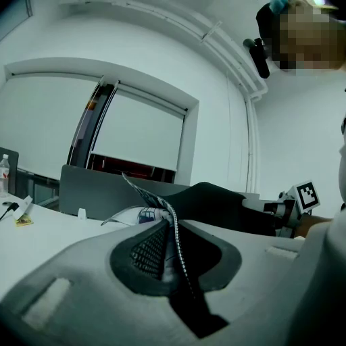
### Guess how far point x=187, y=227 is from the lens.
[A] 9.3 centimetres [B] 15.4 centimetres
[A] 9.3 centimetres

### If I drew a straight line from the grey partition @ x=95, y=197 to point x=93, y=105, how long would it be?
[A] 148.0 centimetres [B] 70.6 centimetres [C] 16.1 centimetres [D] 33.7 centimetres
[B] 70.6 centimetres

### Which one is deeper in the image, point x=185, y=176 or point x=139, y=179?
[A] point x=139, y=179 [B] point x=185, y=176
[B] point x=185, y=176

